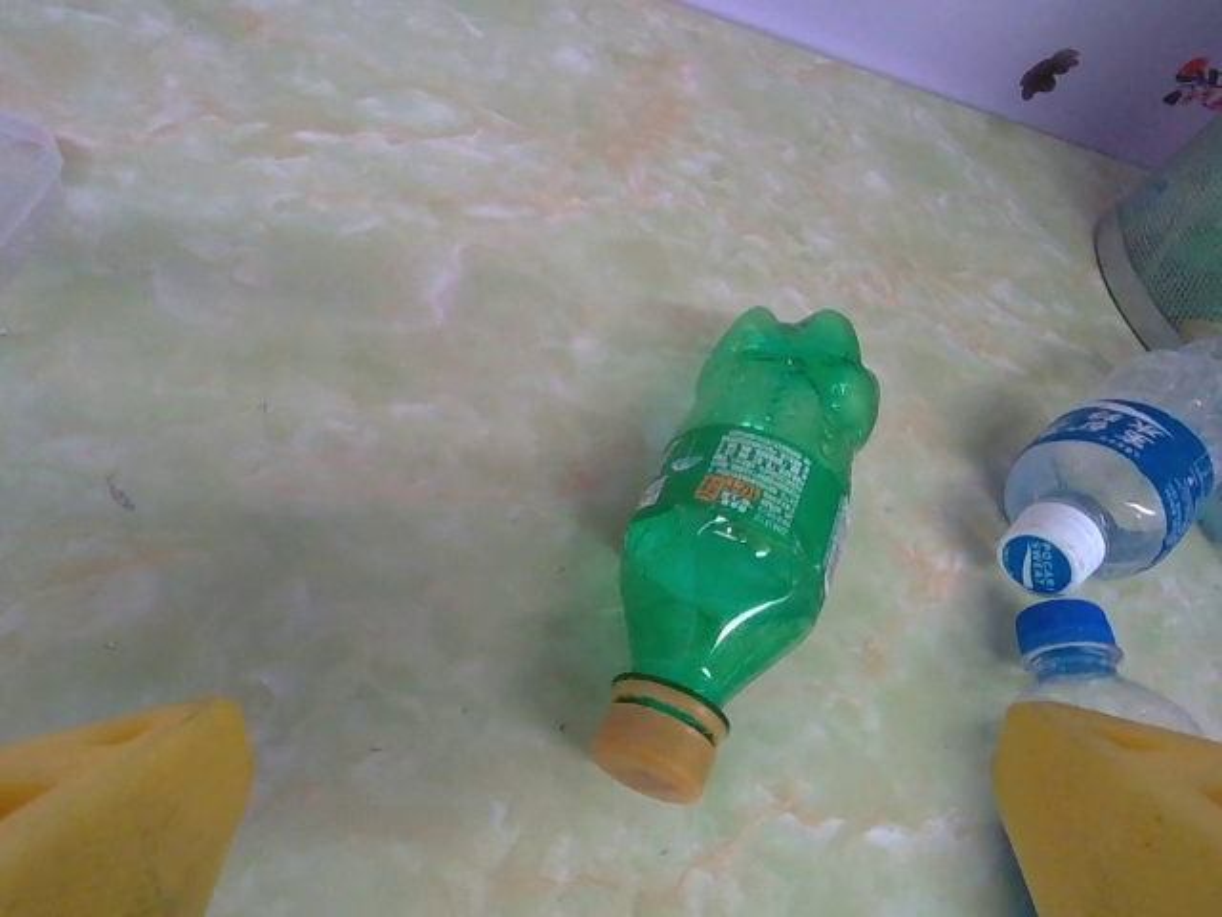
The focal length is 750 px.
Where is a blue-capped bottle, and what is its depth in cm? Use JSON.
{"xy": [1114, 482], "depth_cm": 27.7}
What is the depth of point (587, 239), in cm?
31.4
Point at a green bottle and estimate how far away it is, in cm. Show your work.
Location: (736, 530)
Opposite edges: (633, 521), (828, 579)
Apparent span = √((828 - 633)² + (579 - 521)²) = 203 px
Physical span ≈ 5.6 cm
Distance from the camera = focal length · physical span / apparent span = 750 · 5.6 / 203 = 20.7 cm
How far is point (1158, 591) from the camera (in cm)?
34.1
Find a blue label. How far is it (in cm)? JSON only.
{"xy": [1138, 430], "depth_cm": 28.7}
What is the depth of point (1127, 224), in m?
0.471
